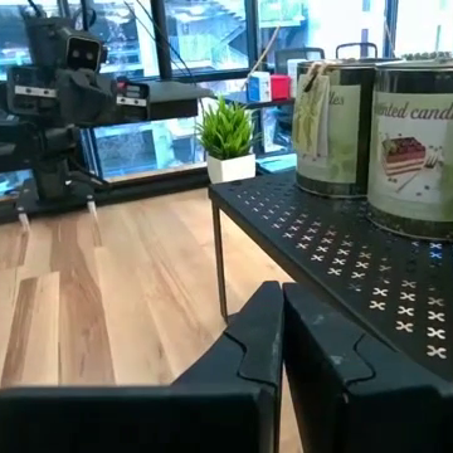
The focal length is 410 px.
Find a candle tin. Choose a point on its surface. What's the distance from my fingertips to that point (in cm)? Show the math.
Where the fingertips would meet: at (287, 297), depth: about 10.9 cm
Candle tin: at (429, 144), depth: about 20.2 cm
Ahead = object depth - fingertip depth = 20.2 - 10.9 = 9.3 cm
Right of the fingertips: about 8.0 cm
Down from the fingertips: about -6.0 cm
Distance = sqrt(ahead^2 + right^2 + down^2) = sqrt(9.3^2 + 8.0^2 + (-6.0)^2) = 13.7 cm
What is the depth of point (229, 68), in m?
3.156
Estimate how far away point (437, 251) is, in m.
0.210
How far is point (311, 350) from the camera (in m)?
0.074
